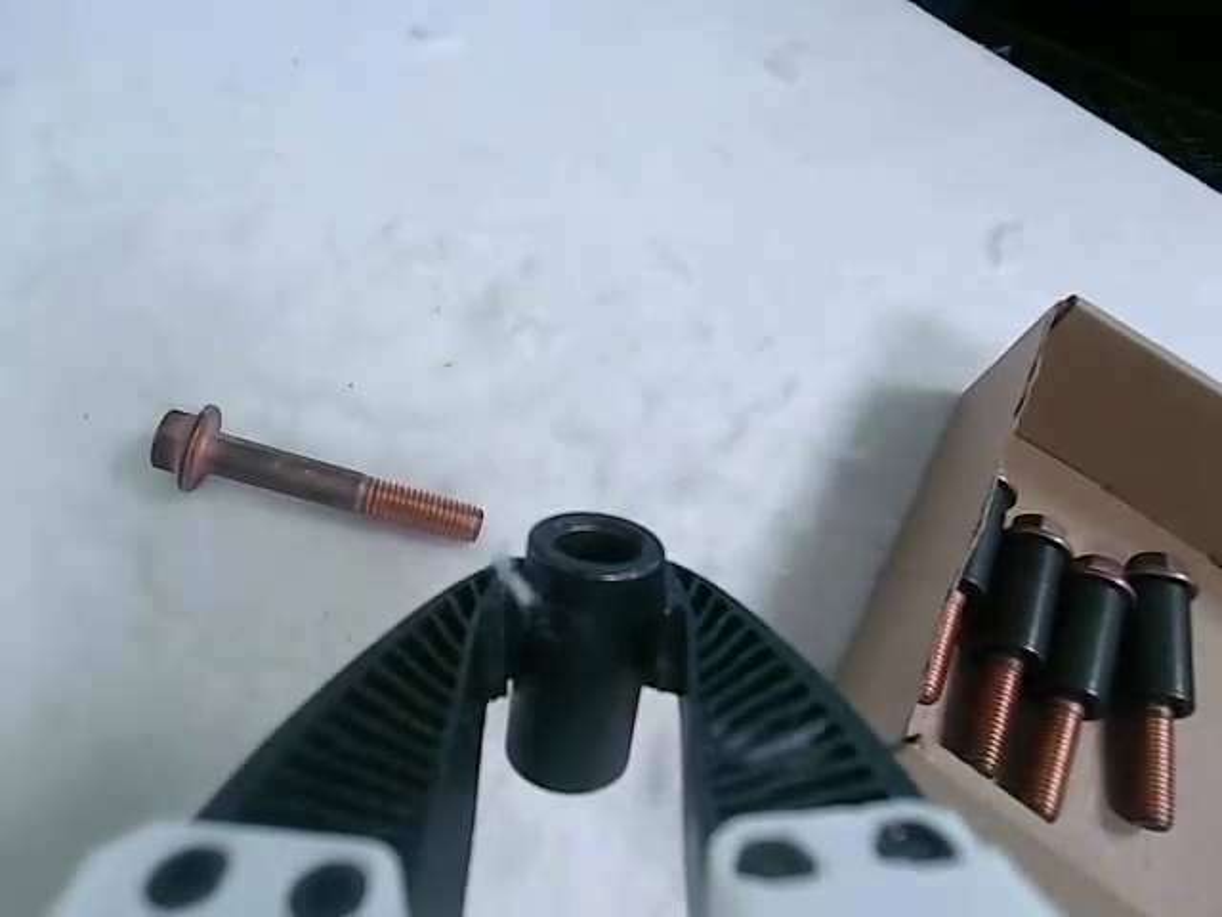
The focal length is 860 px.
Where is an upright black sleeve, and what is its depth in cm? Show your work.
Position in the image: (583, 669)
Edge pixels: (588, 514), (600, 787)
Apparent size = sqrt((600 - 588)^2 + (787 - 514)^2) = 273 px
Physical size: about 4.2 cm
Depth = focal length * physical size / apparent size = 860 * 4.2 / 273 = 13.2 cm
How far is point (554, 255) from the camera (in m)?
0.264
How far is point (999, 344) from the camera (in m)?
0.292
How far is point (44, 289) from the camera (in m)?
0.218
